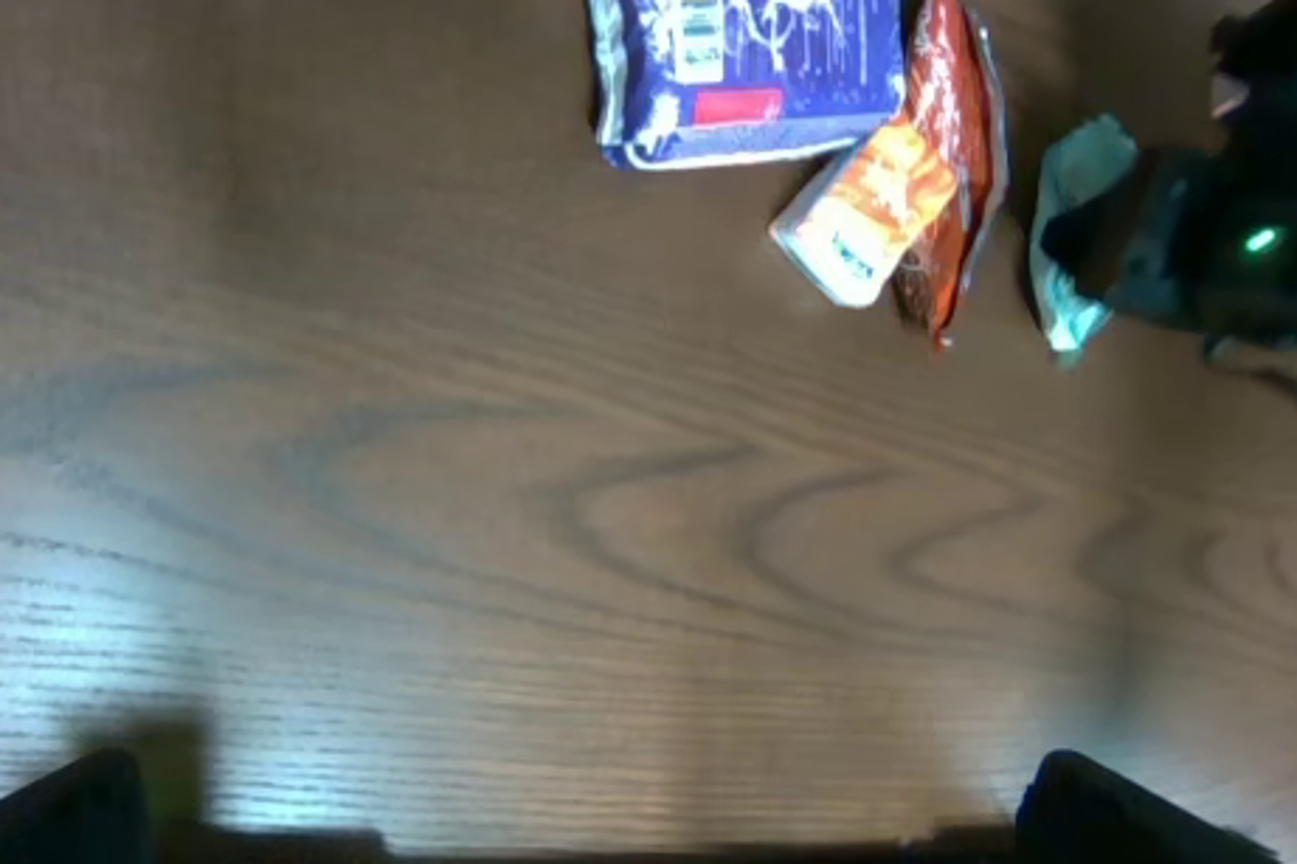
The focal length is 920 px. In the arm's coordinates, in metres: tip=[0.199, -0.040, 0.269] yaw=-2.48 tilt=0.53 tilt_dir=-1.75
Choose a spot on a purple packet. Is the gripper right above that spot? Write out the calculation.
Purple packet: pixel (752, 54)
Spot straight below the gripper: (283, 488)
Error right in the image ≈ 0.167 m
Error up in the image ≈ 0.168 m
Image right, in the arm's axes = (cos(yaw), sin(yaw)) = (cos(-2.48), sin(-2.48)) = (-0.789, -0.614)
Image up, in the arm's axes = (-sin(yaw), cos(yaw)) = (0.614, -0.789)
Move = error right × image right + error up × image up = 0.167 × (-0.789, -0.614) + 0.168 × (0.614, -0.789) = (-0.029, -0.235) m
Target = tip + move = (0.199, -0.040) + (-0.029, -0.235) = (0.170, -0.275) m
Length of the move = √((-0.029)² + (-0.235)²) = 0.237 m
Lined up (within 0.02 m)? 0.237 ≥ 0.02, so no
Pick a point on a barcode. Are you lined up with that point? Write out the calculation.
Barcode: pixel (701, 12)
Spot straight below the gripper: (283, 488)
Error right in the image ≈ 0.146 m
Error up in the image ≈ 0.179 m
Image right, in the arm's axes = (cos(yaw), sin(yaw)) = (cos(-2.48), sin(-2.48)) = (-0.789, -0.614)
Image up, in the arm's axes = (-sin(yaw), cos(yaw)) = (0.614, -0.789)
Move = error right × image right + error up × image up = 0.146 × (-0.789, -0.614) + 0.179 × (0.614, -0.789) = (-0.005, -0.231) m
Target = tip + move = (0.199, -0.040) + (-0.005, -0.231) = (0.194, -0.271) m
Length of the move = √((-0.005)² + (-0.231)²) = 0.231 m
Lined up (within 0.02 m)? 0.231 ≥ 0.02, so no
